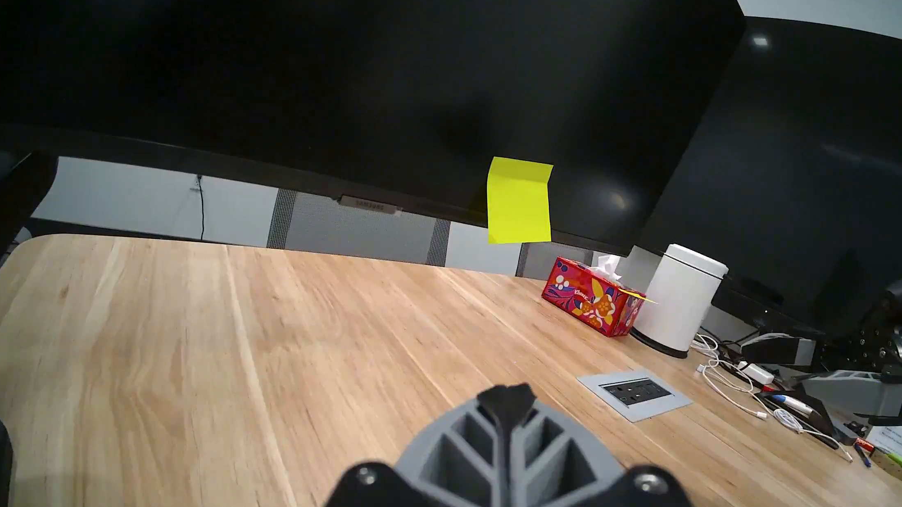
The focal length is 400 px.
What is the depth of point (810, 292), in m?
1.105
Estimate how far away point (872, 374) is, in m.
0.248
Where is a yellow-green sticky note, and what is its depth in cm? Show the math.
Position in the image: (517, 184)
Endpoints: (518, 242), (520, 160)
Apparent size = sqrt((520 - 518)^2 + (242 - 160)^2) = 82 px
Physical size ≈ 7.5 cm
Depth = focal length * physical size / apparent size = 400 * 7.5 / 82 = 36.6 cm
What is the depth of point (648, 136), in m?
0.419
